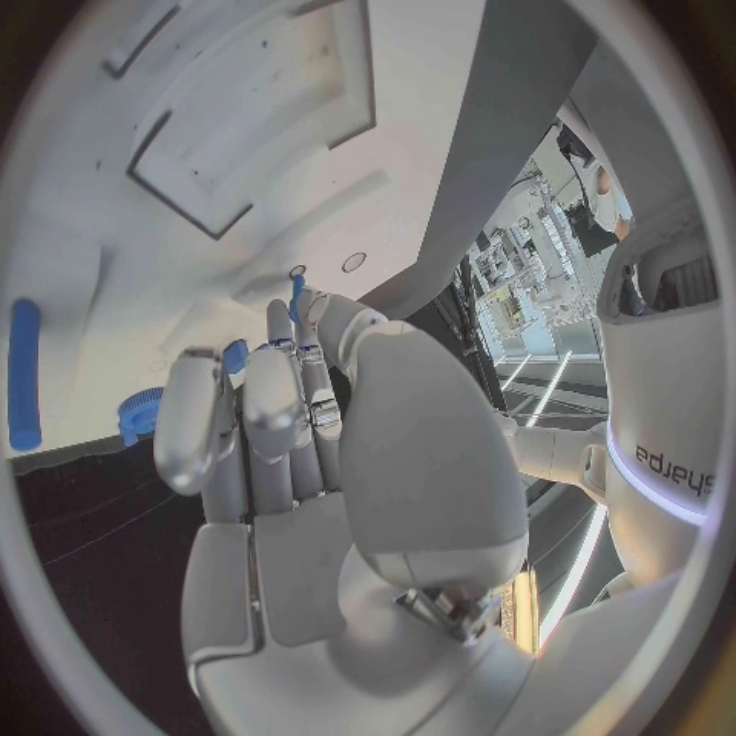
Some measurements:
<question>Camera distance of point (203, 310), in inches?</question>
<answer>Point (203, 310) sits about 4.2 inches away.</answer>
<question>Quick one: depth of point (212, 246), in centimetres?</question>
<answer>Approximately 7.8 centimetres.</answer>
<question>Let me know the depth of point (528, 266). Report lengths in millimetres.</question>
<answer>Close to 2382 millimetres.</answer>
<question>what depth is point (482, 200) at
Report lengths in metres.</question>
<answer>The camera is 0.186 metres from point (482, 200).</answer>
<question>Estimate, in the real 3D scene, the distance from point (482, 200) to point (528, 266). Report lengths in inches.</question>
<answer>It comes to 134.4 inches.</answer>
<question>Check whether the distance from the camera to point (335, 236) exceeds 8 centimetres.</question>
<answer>Yes.</answer>
